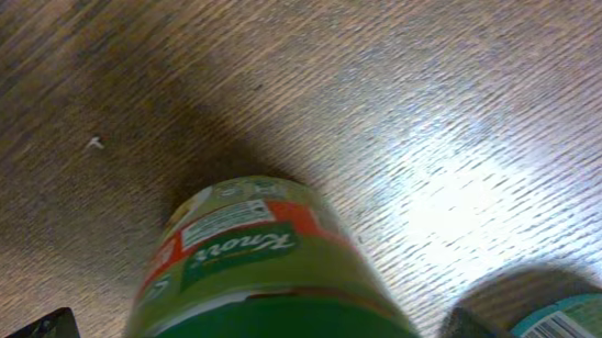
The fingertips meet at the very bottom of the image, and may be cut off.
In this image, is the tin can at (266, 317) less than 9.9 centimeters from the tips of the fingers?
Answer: yes
